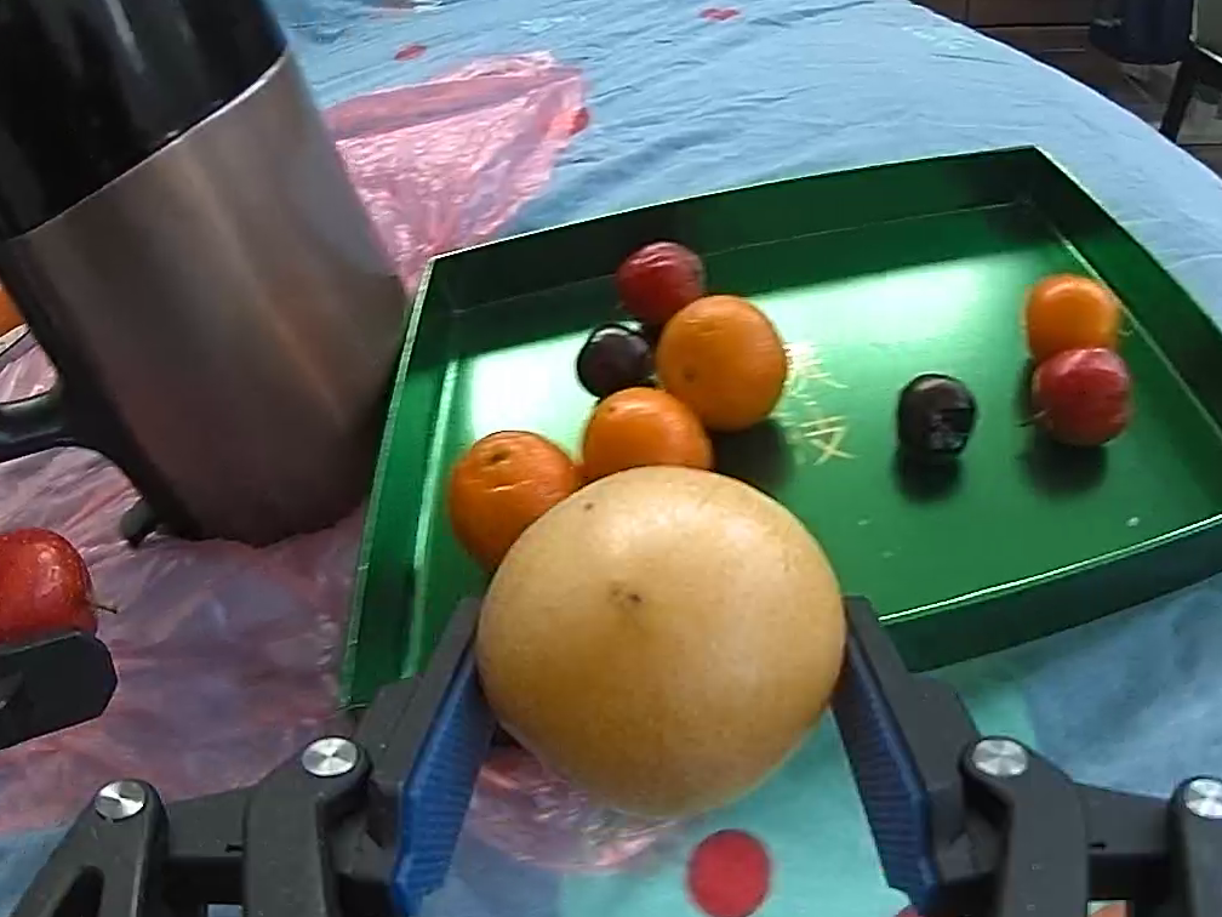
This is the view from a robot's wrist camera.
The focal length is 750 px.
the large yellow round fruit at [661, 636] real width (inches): 2
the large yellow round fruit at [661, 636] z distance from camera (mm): 86
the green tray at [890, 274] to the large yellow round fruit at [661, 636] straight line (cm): 26
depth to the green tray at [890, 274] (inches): 12
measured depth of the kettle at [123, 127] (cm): 16
